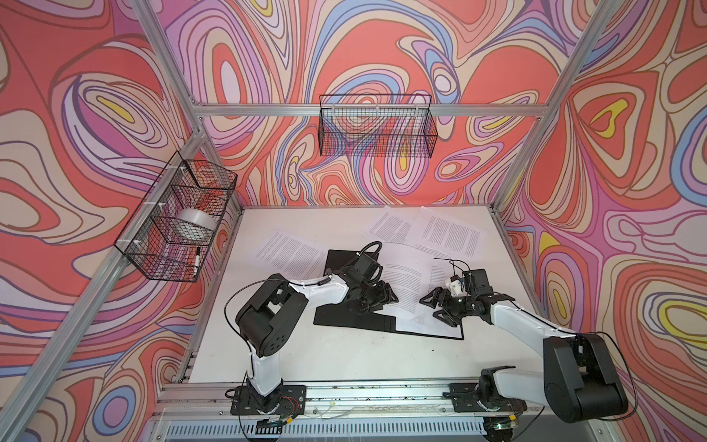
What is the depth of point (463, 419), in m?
0.722
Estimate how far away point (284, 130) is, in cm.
99.5
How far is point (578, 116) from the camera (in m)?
0.822
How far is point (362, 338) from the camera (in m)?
0.864
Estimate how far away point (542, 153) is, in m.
0.996
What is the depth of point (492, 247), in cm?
110.8
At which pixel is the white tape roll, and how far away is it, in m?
(192, 225), 0.713 m
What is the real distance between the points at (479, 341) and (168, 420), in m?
0.917
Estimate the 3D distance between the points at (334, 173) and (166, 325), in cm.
78.5
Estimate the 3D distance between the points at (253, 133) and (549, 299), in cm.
122.1
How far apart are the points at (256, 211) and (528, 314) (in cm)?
111.7
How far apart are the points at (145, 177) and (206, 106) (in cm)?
33.3
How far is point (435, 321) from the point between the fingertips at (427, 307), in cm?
5.0
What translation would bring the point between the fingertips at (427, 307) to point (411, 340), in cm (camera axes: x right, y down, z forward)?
-5.9, 9.7, -2.6
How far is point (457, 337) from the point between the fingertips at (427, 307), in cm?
12.7
